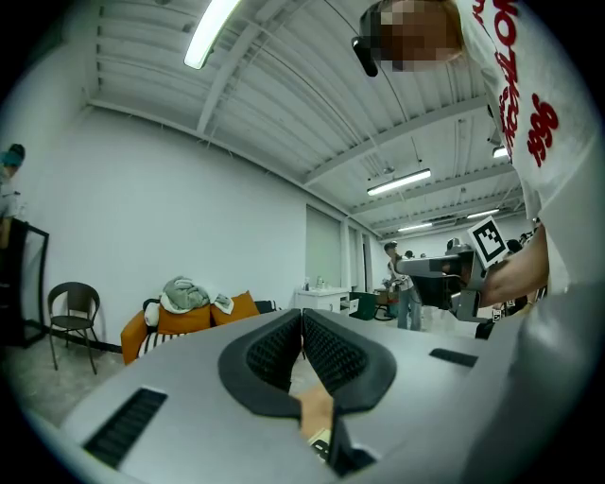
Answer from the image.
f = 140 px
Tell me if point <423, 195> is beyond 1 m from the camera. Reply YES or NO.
YES
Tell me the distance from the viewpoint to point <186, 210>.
Approximately 1.44 m.
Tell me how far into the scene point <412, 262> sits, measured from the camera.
0.21 m from the camera.
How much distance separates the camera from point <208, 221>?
Roughly 1.61 m.
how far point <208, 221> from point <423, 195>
That's roughly 4.28 m.
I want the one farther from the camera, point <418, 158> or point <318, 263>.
My answer is point <318, 263>.
